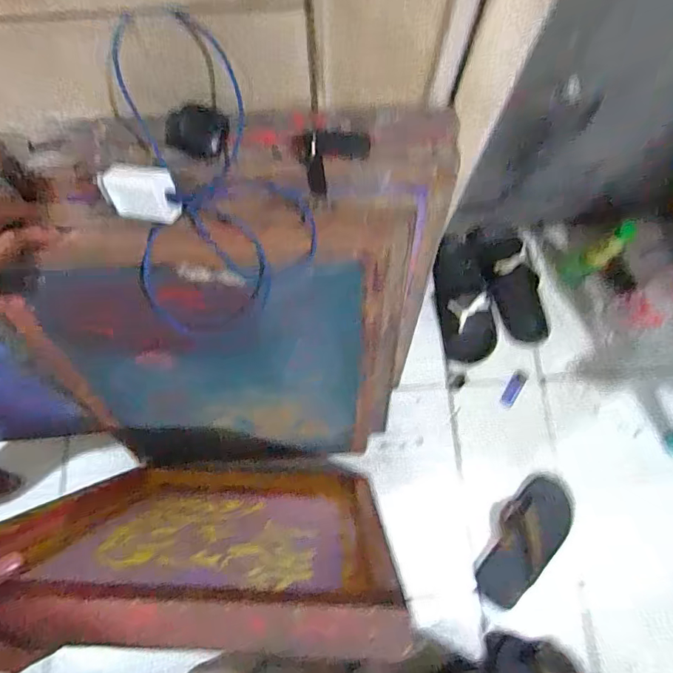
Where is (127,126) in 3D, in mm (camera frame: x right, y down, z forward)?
(-223, -224, 484)

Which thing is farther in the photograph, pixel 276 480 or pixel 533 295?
pixel 533 295

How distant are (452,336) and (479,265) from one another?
17.5cm

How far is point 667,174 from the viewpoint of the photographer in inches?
33.10

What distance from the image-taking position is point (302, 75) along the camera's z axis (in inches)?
17.96

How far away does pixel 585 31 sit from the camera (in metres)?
0.584

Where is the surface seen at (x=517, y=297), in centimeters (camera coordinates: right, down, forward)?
(39.4, -8.4, 98.5)

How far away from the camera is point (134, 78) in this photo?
444 mm

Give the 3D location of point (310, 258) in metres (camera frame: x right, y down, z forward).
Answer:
(-0.028, -0.087, 0.505)

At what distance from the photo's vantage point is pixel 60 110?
486mm

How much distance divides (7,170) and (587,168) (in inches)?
36.16

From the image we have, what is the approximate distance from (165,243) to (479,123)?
0.401 meters

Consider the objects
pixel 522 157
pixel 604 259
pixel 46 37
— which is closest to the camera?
pixel 46 37

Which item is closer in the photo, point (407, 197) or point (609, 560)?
point (407, 197)

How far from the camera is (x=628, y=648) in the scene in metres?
0.867

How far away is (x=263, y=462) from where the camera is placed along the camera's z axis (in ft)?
2.996

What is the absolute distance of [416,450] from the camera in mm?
943

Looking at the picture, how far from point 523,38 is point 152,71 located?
1.226ft

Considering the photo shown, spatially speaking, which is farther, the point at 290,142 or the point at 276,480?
the point at 276,480

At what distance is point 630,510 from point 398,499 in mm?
454

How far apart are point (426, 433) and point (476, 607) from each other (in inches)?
13.16

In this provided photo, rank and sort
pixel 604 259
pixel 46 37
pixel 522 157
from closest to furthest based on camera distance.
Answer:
pixel 46 37 → pixel 522 157 → pixel 604 259

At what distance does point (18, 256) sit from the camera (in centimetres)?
46.9
